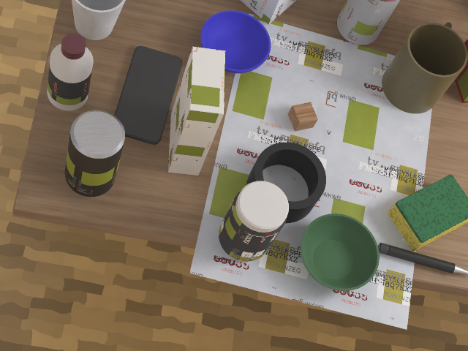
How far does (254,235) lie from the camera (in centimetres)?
121.0

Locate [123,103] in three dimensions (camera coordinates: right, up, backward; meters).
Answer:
(-0.151, 0.098, -1.349)

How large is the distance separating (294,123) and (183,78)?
0.201 meters

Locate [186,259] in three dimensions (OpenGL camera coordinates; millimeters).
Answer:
(-104, -183, -2147)

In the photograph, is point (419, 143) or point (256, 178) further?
point (419, 143)

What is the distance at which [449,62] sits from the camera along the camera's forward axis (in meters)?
1.433

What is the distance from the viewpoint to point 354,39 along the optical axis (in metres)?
1.469

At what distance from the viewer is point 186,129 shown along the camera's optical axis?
48.00 inches

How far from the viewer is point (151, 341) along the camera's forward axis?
205.4cm

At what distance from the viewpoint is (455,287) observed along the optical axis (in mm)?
1347

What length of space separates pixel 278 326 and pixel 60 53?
1.046 meters

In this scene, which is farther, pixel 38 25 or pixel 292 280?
pixel 38 25

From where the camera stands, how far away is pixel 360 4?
4.613 ft

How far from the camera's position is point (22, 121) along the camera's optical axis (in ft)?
7.239

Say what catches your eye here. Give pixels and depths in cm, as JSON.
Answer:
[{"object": "mug", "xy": [433, 56], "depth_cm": 145.6}, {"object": "can", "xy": [93, 153], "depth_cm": 118.2}]

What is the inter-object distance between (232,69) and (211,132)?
18.4 centimetres

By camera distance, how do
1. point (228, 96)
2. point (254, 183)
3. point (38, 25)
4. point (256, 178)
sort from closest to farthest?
point (254, 183)
point (256, 178)
point (228, 96)
point (38, 25)

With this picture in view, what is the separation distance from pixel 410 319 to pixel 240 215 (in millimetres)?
1102
